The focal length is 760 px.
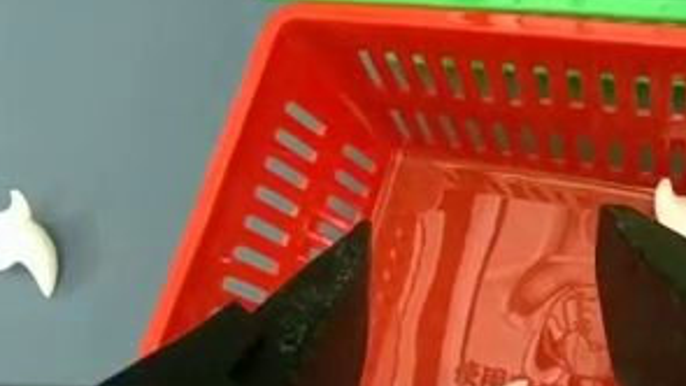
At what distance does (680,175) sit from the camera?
0.555 ft

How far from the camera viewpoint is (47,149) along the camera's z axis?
0.265 m

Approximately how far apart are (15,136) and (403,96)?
161mm

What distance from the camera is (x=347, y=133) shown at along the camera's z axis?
19.1 cm

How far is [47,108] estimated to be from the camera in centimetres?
27.2

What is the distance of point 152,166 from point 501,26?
136 millimetres

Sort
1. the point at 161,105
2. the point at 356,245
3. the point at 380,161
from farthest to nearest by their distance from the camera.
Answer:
the point at 161,105, the point at 380,161, the point at 356,245

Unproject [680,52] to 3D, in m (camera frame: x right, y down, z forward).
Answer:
(0.062, -0.026, 0.133)

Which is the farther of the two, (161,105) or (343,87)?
(161,105)

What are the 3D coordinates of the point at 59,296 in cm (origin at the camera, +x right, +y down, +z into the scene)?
(-8.6, 3.1, 24.1)

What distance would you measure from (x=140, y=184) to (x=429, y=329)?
0.353 feet

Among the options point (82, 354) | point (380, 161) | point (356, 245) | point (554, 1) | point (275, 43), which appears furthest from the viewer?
point (82, 354)

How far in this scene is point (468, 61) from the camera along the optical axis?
0.159m

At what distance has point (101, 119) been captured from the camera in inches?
10.25

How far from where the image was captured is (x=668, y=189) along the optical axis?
0.549ft

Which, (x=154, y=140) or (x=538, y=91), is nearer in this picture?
(x=538, y=91)

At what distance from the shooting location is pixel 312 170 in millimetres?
184

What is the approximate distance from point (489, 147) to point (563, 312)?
4.4cm

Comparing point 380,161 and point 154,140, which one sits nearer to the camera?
point 380,161

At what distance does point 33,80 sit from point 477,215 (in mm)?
178

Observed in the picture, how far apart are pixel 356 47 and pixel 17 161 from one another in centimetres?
15.5

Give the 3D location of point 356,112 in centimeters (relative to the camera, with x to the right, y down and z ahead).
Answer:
(0.4, -2.1, 19.2)

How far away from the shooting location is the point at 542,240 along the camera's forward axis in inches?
7.26
